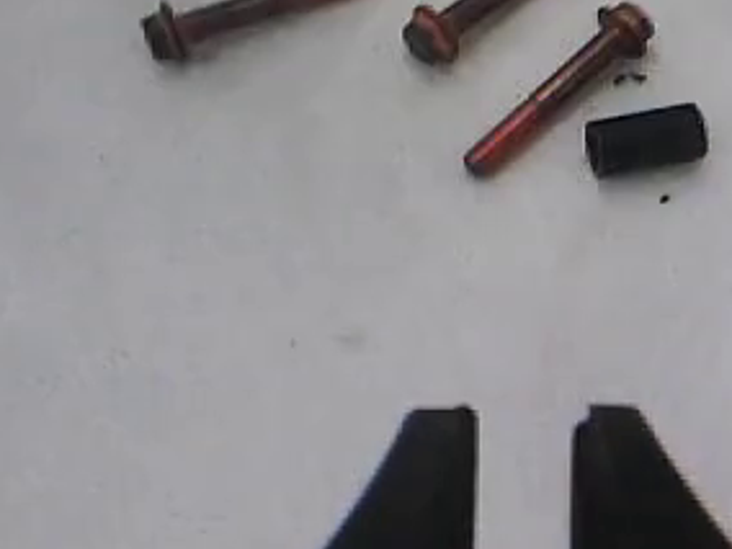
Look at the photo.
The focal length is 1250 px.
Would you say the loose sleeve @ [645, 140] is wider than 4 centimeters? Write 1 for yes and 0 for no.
0
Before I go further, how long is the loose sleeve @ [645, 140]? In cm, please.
~3.8 centimeters.
